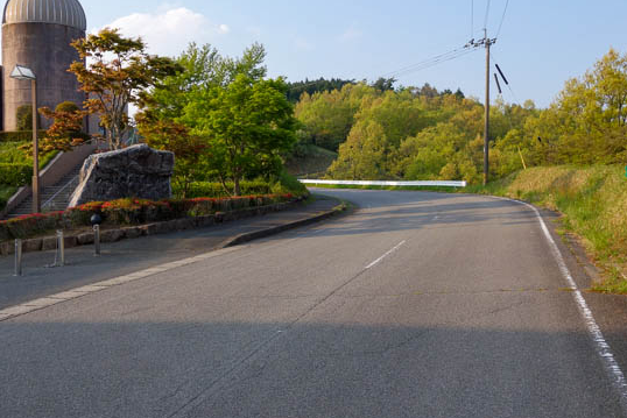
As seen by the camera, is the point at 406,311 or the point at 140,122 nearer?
the point at 406,311

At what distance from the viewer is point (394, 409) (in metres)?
3.98

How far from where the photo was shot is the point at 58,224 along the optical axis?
58.7 feet

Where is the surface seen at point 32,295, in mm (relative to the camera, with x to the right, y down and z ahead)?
(-4446, 1363, 8863)

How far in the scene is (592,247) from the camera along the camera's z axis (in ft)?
41.8

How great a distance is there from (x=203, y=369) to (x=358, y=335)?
5.76 ft

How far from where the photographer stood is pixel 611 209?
15.0m

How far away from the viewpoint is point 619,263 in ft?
33.1

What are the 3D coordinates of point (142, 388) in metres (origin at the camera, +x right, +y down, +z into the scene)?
(-1.34, 1.41, 4.42)

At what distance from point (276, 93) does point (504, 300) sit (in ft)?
70.0

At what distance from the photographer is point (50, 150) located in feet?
103

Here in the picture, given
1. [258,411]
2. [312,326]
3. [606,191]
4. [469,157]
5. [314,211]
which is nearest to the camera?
[258,411]

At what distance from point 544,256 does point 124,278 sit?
8.19 meters

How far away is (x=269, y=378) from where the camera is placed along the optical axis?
182 inches

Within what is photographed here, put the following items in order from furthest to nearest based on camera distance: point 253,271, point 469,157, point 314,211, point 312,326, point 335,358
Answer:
1. point 469,157
2. point 314,211
3. point 253,271
4. point 312,326
5. point 335,358

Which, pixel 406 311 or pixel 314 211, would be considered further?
pixel 314 211

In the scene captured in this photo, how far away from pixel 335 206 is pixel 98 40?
13277 millimetres

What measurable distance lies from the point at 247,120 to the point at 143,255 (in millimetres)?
13875

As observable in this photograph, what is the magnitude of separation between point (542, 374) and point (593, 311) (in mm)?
2656

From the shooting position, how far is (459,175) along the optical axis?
191 ft

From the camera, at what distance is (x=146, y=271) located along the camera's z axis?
11.0 m

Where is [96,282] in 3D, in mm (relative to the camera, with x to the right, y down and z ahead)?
(-3814, 1289, 9889)

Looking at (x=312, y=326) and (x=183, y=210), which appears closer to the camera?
(x=312, y=326)
